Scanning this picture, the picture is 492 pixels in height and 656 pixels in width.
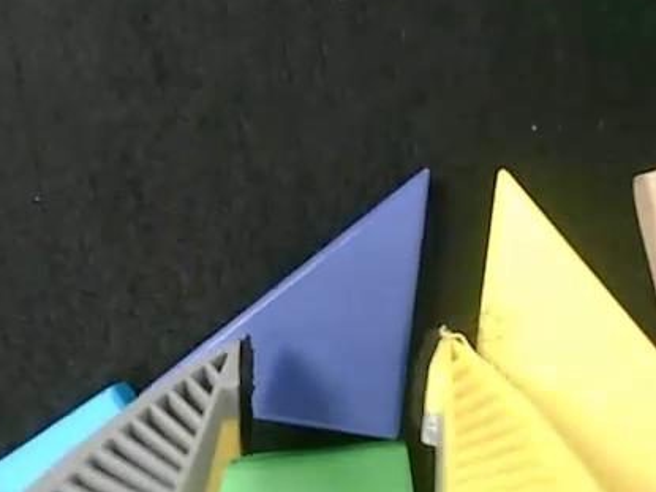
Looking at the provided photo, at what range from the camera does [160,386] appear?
4.16 inches

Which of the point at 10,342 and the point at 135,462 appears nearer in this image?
the point at 135,462

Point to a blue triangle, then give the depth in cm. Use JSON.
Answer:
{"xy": [342, 336], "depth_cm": 12.3}

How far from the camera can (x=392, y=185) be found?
131mm

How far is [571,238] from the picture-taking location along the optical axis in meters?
0.129

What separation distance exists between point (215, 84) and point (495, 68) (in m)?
0.050

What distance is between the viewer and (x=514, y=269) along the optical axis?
0.418 ft

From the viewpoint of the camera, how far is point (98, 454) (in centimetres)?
9.3

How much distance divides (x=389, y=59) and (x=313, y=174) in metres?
0.025

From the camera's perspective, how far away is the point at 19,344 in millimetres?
134

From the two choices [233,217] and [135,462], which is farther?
[233,217]

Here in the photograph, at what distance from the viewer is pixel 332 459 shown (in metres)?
0.123

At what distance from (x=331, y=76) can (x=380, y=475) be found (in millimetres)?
71

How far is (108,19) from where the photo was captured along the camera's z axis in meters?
0.134

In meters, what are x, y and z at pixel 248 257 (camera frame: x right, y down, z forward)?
(-0.015, 0.002, 0.132)

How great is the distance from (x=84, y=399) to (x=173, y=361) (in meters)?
0.019

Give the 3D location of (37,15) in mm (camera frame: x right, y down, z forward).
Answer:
(-55, -44, 134)
